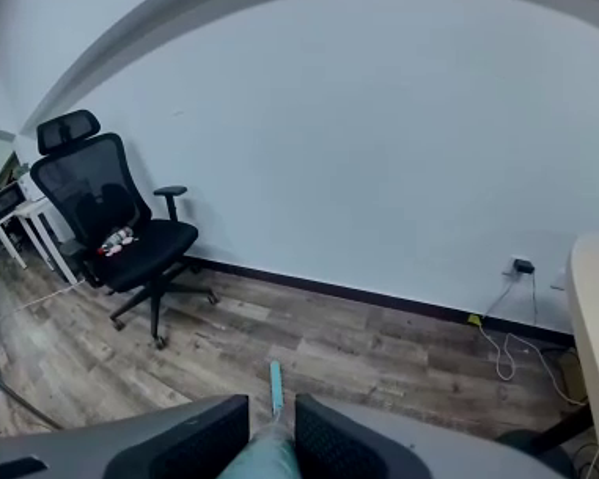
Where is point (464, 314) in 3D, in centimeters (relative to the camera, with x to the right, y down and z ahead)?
(82.6, 34.3, 102.5)

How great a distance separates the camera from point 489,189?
743 millimetres

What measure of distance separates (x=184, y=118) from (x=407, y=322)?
1.474 meters

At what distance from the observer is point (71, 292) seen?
1455mm

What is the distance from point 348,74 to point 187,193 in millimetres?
1019

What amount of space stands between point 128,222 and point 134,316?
58.5 cm

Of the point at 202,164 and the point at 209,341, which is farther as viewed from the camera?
the point at 202,164

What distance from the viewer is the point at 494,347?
0.908 metres

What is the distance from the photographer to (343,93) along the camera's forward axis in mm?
777

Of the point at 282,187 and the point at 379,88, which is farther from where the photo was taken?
the point at 282,187

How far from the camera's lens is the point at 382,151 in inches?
32.87

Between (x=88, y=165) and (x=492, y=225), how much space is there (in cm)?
189.9

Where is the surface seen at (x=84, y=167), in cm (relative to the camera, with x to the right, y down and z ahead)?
(-112.8, -43.8, 98.3)

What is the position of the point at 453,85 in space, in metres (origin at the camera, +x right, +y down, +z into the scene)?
(0.481, -0.493, 0.638)

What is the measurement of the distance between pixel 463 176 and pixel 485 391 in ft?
2.822

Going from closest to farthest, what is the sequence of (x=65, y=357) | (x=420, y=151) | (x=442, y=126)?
(x=442, y=126) → (x=420, y=151) → (x=65, y=357)

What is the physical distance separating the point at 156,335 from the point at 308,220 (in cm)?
95.5

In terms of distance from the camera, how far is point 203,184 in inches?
47.86

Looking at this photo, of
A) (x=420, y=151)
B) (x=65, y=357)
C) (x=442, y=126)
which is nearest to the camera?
(x=442, y=126)

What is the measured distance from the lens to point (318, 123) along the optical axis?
0.864 metres

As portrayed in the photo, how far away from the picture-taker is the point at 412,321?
1.096m

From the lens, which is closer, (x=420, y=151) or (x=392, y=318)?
(x=420, y=151)

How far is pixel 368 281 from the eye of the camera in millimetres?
1160
